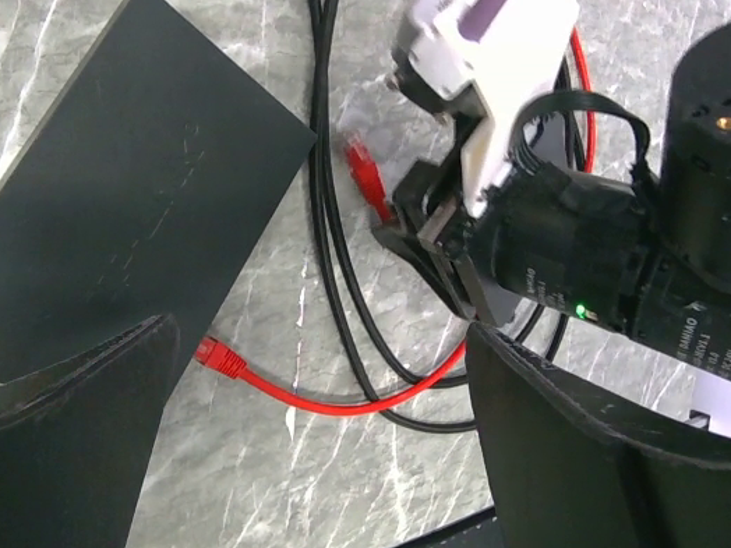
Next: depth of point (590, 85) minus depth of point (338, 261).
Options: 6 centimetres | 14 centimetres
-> 14 centimetres
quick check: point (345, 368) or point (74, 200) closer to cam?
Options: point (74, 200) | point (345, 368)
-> point (74, 200)
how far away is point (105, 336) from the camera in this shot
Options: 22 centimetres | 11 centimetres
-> 22 centimetres
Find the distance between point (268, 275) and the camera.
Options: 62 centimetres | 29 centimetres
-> 29 centimetres
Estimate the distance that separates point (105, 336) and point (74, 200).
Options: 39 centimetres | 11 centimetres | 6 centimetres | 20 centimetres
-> 6 centimetres
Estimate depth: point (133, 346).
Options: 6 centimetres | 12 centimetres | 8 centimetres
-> 12 centimetres
